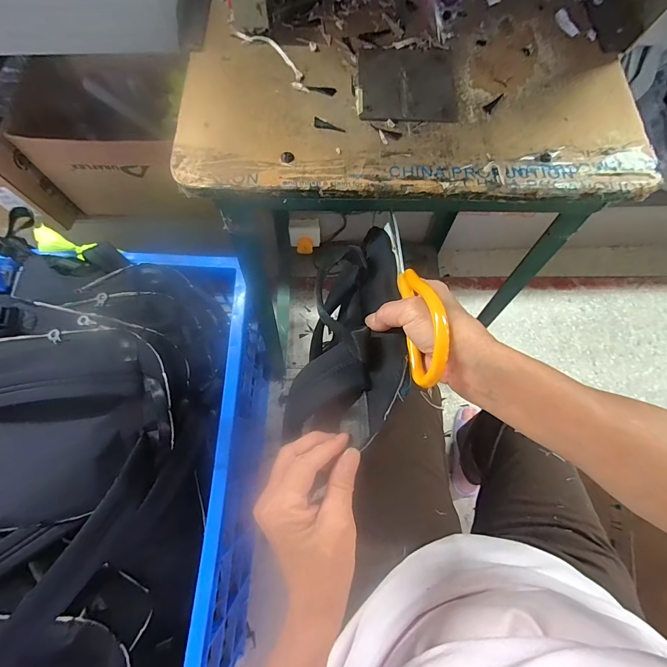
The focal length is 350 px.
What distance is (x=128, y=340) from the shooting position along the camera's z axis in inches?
20.70

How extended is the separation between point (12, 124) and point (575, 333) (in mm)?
1585

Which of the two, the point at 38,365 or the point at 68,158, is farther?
the point at 68,158

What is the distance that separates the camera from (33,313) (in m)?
0.572

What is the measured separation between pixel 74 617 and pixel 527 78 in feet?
2.990

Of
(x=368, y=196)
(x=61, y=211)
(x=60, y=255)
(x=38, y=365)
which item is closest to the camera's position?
(x=368, y=196)

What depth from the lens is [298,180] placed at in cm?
33.2

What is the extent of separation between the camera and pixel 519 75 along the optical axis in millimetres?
384

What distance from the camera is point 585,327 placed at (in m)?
1.117

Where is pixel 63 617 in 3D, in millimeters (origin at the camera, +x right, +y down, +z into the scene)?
(-378, 398, 484)

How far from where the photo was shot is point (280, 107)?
36.5cm

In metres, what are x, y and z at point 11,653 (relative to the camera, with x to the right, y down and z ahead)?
(-0.404, 0.401, 0.434)

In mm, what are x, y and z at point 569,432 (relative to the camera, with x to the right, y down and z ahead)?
(161, 68, 236)

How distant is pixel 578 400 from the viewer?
0.771ft

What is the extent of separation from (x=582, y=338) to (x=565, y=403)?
42.67 inches

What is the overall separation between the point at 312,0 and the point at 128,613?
2.921ft

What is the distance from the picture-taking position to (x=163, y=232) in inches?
44.91

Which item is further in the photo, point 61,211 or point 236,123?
point 61,211

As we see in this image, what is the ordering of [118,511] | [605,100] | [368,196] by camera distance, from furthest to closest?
[118,511]
[605,100]
[368,196]

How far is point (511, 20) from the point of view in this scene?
41.0cm

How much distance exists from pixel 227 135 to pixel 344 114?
123mm

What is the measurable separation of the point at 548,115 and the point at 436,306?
0.281m

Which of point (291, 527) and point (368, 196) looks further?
point (368, 196)
